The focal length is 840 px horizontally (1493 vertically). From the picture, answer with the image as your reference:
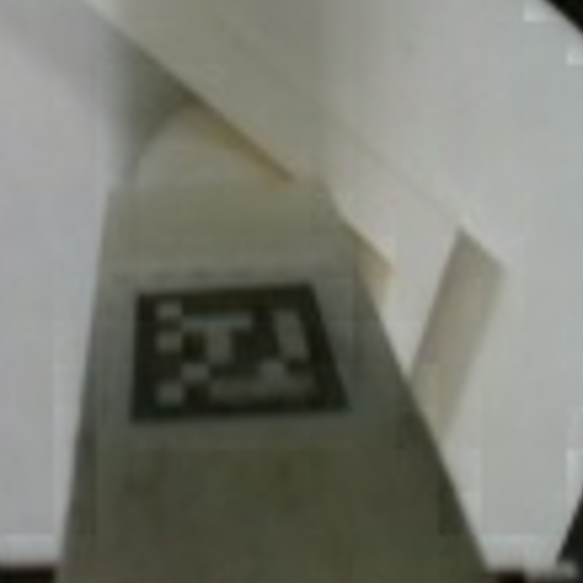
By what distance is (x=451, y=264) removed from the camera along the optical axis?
0.12 m

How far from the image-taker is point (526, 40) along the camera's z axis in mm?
117

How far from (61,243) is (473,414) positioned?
7.0 centimetres

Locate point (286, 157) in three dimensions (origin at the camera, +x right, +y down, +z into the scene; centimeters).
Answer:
(-0.1, -1.0, 11.7)

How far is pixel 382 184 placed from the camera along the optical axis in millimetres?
119

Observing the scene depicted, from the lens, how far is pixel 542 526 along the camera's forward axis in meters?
0.13

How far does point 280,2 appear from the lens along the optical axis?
4.45 inches

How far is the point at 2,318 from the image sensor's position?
0.15 metres

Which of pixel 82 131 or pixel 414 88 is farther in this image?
pixel 82 131

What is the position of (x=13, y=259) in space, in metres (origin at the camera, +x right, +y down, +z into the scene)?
(-0.049, -0.003, 0.144)

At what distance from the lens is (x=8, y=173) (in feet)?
0.46

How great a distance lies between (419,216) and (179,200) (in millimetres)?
34

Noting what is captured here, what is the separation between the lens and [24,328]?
14.7 centimetres

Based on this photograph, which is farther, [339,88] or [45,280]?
[45,280]

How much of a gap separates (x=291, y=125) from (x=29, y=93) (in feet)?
0.16

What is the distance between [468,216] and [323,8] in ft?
0.09

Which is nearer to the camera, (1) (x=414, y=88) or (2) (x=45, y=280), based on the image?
(1) (x=414, y=88)

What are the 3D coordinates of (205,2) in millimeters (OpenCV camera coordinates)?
(-11, -22, 112)

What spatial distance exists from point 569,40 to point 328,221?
0.04 meters

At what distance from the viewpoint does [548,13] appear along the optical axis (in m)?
0.12

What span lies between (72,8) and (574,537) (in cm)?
10.4
